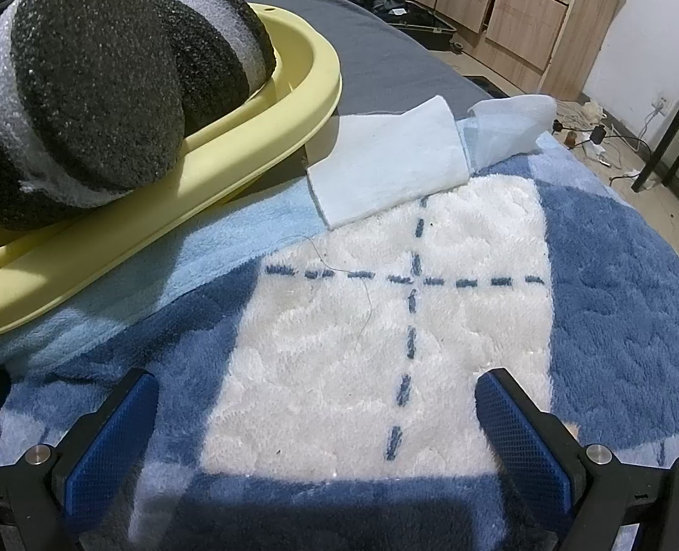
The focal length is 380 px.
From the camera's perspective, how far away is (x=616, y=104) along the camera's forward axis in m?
1.37

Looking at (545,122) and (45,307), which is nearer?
(45,307)

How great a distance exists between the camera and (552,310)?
0.12 m

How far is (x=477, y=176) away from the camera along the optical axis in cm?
16.0

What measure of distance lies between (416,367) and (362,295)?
0.094 feet

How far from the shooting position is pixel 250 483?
0.284 feet

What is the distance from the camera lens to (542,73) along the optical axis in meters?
1.31

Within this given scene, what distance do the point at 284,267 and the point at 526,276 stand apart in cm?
8.7

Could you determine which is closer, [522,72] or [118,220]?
[118,220]

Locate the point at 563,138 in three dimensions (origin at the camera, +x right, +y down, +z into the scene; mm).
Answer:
(865, -511, 1223)

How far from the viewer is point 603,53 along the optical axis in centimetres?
129.1

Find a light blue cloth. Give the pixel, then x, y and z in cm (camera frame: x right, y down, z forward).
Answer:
(229,241), at (-3.8, -1.2, 12.8)

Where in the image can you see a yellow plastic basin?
(76, 268)

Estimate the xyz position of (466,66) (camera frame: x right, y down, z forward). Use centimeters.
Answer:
(57.9, -92.4, 147.1)

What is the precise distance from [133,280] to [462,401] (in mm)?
107

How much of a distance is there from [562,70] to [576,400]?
5.870 feet

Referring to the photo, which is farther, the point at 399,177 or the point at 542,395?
the point at 399,177

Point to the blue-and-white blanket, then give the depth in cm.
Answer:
(438, 306), 12.0 cm

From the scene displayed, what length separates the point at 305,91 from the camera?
13.6 centimetres

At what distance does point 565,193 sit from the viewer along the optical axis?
0.523ft
